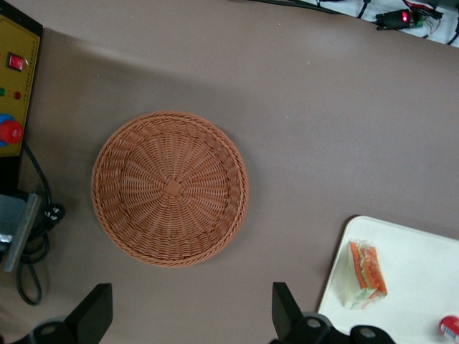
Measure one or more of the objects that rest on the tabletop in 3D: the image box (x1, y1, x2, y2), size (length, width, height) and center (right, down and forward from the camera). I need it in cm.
- round wicker basket: [92, 112, 249, 267]; [28.4, 28.2, 5.7]; [-11.1, 3.4, 53.9] cm

